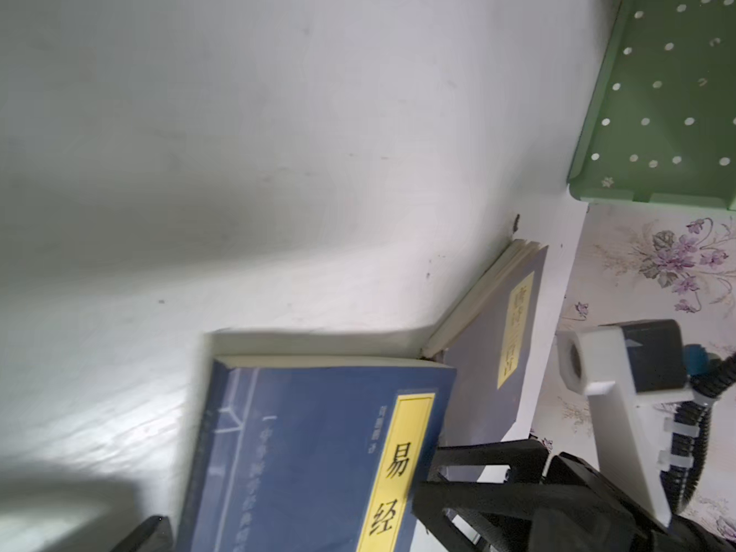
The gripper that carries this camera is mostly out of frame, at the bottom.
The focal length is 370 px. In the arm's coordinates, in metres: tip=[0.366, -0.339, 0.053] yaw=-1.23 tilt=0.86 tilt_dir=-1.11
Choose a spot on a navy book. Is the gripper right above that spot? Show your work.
Navy book: pixel (320, 430)
Spot straight below the gripper: (258, 464)
Gap right in the image ~ 0.026 m
Gap up in the image ~ -0.002 m
Image right, in the arm's axes = (cos(yaw), sin(yaw)) = (cos(-1.23), sin(-1.23)) = (0.334, -0.942)
Image up, in the arm's axes = (-sin(yaw), cos(yaw)) = (0.942, 0.334)
Move = gap right * image right + gap up * image up = 0.026 * (0.334, -0.942) + (-0.002) * (0.942, 0.334) = (0.007, -0.025) m
Goal = tip + move = (0.366, -0.339) + (0.007, -0.025) = (0.373, -0.364) m
Length of the move = sqrt(0.007**2 + (-0.025)**2) = 0.026 m
Lined up (within 0.02 m)? 0.026 >= 0.02, so no
